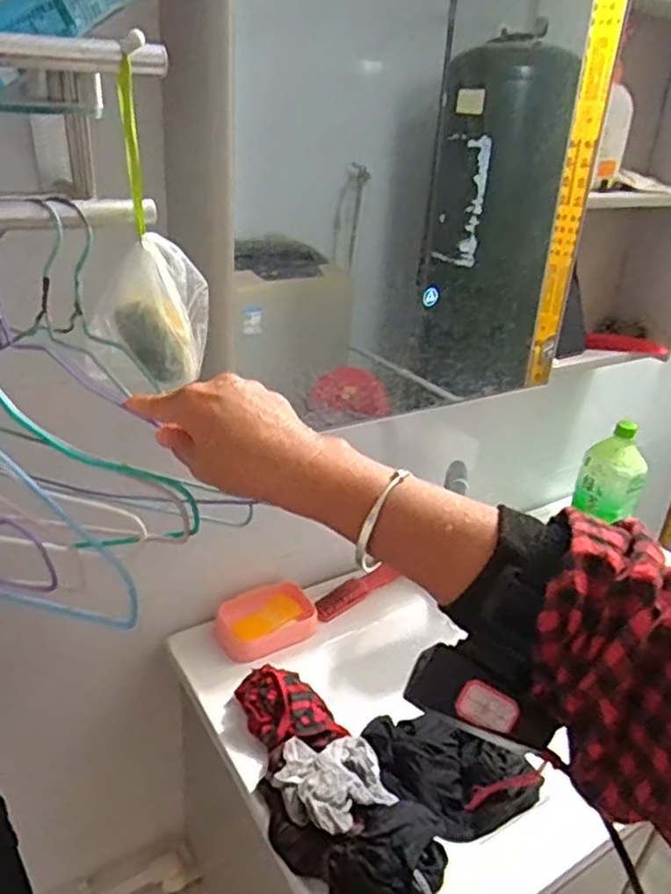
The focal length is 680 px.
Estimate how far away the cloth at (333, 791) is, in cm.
68.1
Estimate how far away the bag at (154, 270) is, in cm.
50.3
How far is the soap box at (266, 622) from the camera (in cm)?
89.9
